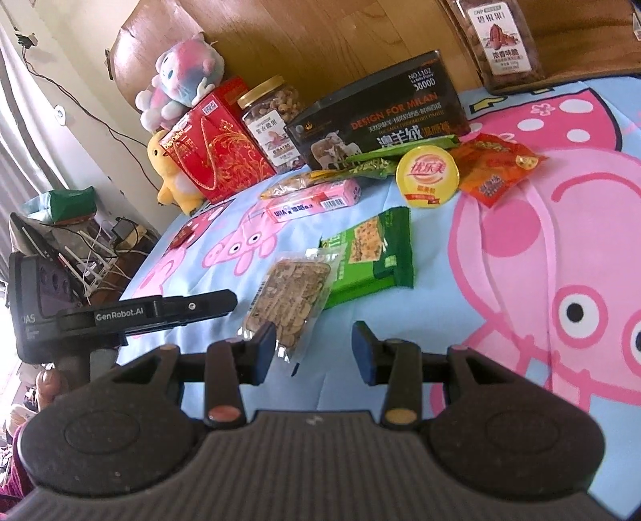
Q1. If this photo were rotated 180 degrees, which would then sit nearer the top edge, the seed packet seen at 289,301 or the yellow-lidded cup seen at 427,176?
A1. the seed packet

Q2. Turned a quarter turn counterclockwise, would the seed packet seen at 289,301 sit above the yellow-lidded cup seen at 427,176 in the picture?
A2. no

Q3. Assuming the lens faces south, is the yellow-lidded cup seen at 427,176 west or east of the seed packet seen at 289,301?
A3. west

Q4. If you rotated this photo by 180 degrees, would the seed packet seen at 289,301 be the lower of the two, compared with the yellow-lidded cup seen at 427,176?
A4. no

